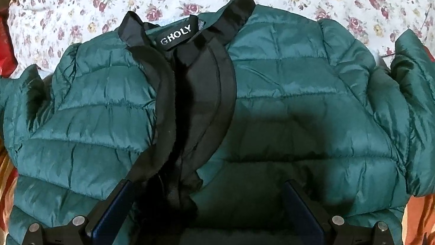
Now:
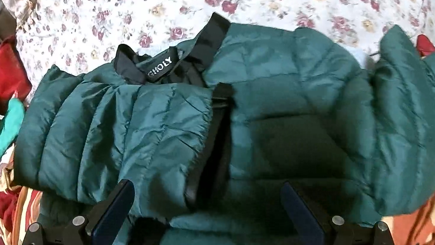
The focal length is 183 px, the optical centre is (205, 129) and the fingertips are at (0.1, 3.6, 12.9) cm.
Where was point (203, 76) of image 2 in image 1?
[227, 49]
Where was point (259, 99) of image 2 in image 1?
[294, 76]
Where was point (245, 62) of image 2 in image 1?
[274, 41]
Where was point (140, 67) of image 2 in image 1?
[151, 33]
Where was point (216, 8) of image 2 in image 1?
out of view
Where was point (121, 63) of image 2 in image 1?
[128, 29]
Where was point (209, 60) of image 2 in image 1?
[233, 35]
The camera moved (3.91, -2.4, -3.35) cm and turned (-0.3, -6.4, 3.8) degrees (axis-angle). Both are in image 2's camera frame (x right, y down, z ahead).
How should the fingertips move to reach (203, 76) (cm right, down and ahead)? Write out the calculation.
Same point in image 1: (227, 49)
Lens distortion: small
Without the rotation = (227, 49) rotated by (0.3, 6.4, -3.8) degrees = (243, 44)
Shift in x = 243 − 203 = 40 px
Pixels from centre = 243 − 205 = 38 px
Depth = (focal length × move right − pixels from centre × move ahead) ÷ shift = (183 × 3.91 − 38 × (-3.35)) ÷ 40 = (715.53 − (-127.3)) ÷ 40 = 842.83 ÷ 40 = 21.1 cm
Right of the camera ≈ -0.2 cm
Down from the camera ≈ -6.3 cm
Offset = (right, down, depth) − fingertips = (-0.2, -6.3, 21.1) − (0.1, 3.6, 12.9) = (-0.3, -9.9, 8.2) cm
Would closing now pinch that exact spot? no
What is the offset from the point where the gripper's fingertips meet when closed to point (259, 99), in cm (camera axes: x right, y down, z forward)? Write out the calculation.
Same point in image 1: (294, 76)
Lens distortion: too large to triangulate
Depth ≈ 16.6 cm
Right of the camera ≈ 5.1 cm
Down from the camera ≈ -2.9 cm
Offset = (right, down, depth) − fingertips = (5.1, -2.9, 16.6) − (0.1, 3.6, 12.9) = (5.0, -6.5, 3.7) cm
Would closing now pinch that exact spot? no
